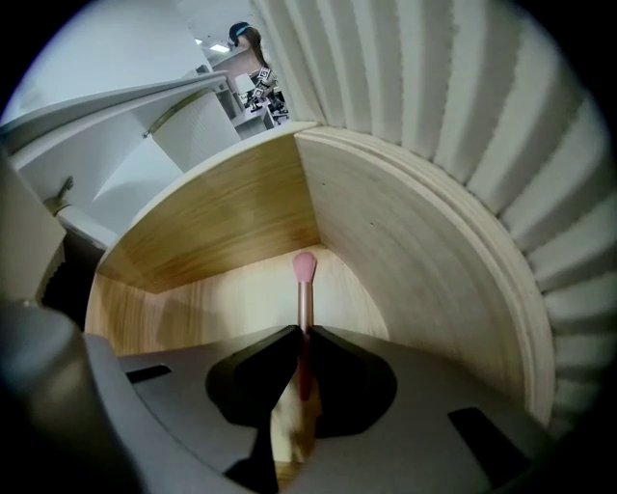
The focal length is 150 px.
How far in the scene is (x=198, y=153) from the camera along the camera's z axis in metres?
0.386

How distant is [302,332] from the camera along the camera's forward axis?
0.381 feet

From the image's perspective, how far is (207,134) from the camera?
360 millimetres

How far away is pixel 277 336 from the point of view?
3.53 inches

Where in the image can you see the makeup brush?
(304, 289)

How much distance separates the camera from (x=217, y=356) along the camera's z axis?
5.7 centimetres

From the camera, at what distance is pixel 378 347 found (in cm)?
6.4

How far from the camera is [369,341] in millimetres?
73

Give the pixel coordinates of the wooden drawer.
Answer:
(221,222)

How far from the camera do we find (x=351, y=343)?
2.80 inches
